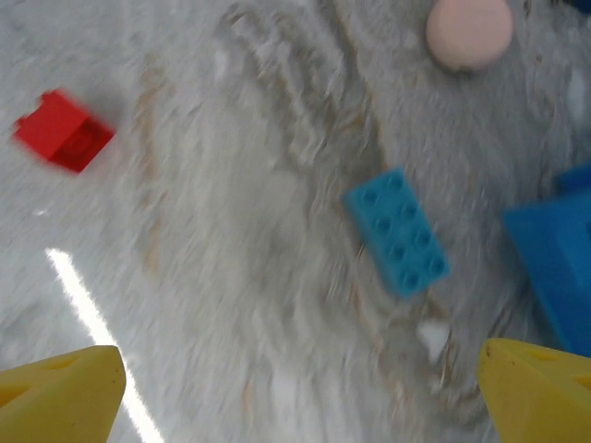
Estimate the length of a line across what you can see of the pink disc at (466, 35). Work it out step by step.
Physical span ≈ 4.8 cm
Endpoints: (426, 35), (512, 35)
Apparent span = 512 − 426 = 86 px
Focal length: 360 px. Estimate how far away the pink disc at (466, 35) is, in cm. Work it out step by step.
Distance from the camera = focal length × physical span ÷ apparent span = 360 × 4.8 ÷ 86 = 20.1 cm
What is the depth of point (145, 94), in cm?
20.1
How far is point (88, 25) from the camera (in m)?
0.20
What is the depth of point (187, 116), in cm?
20.2
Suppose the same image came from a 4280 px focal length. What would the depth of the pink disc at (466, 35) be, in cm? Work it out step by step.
Distance from the camera = focal length × physical span ÷ apparent span = 4280 × 4.8 ÷ 86 = 238.9 cm
